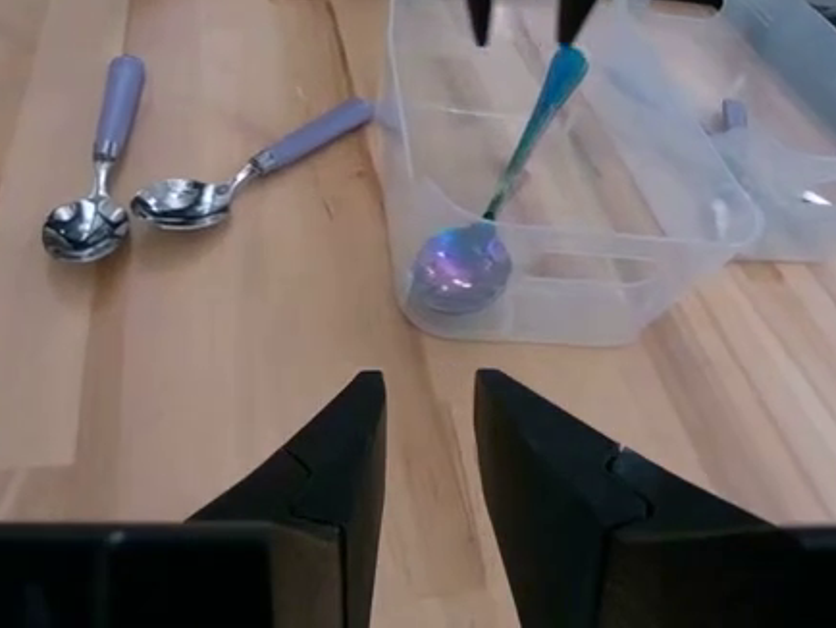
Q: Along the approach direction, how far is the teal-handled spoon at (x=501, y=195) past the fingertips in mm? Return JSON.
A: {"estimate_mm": 247}
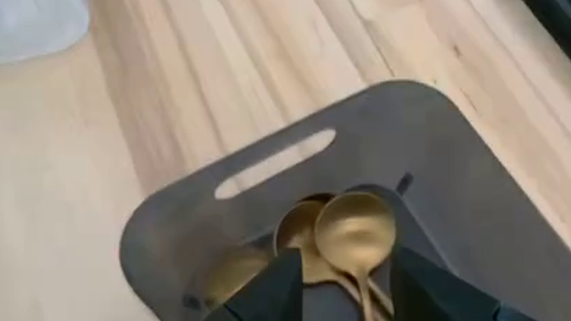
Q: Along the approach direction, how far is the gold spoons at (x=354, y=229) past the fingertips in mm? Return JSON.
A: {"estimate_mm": 111}
